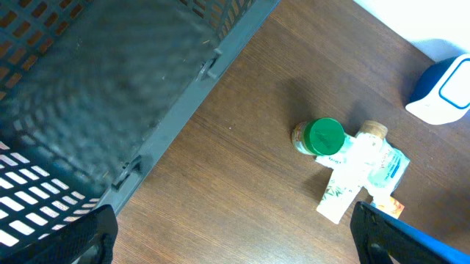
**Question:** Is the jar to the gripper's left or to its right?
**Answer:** right

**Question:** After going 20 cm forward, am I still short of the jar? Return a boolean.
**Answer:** true

